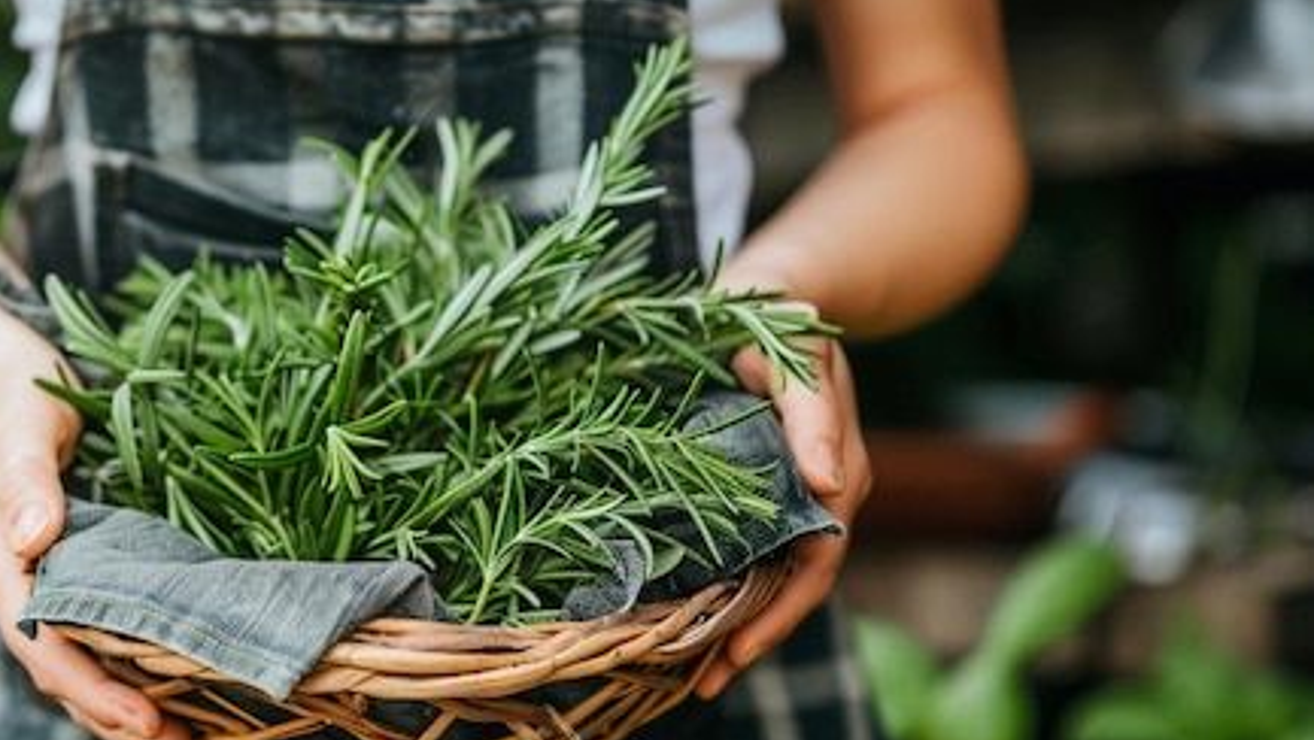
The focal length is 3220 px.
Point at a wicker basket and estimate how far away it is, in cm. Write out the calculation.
Pixel: (450, 696)
Opposite edges: (104, 665), (778, 586)
Size in the image = sqrt((778 - 104)^2 + (665 - 586)^2) = 679 px
Actual size ≈ 26.2 cm
Depth = focal length * actual size / size in the image = 3220 * 26.2 / 679 = 124.2 cm
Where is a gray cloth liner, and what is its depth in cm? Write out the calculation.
Pixel: (341, 598)
Opposite edges: (19, 617), (820, 507)
Size in the image = sqrt((820 - 19)^2 + (617 - 507)^2) = 809 px
Actual size ≈ 30.8 cm
Depth = focal length * actual size / size in the image = 3220 * 30.8 / 809 = 122.6 cm
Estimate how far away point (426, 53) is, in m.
1.47
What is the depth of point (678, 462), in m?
1.29
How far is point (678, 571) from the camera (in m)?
1.30
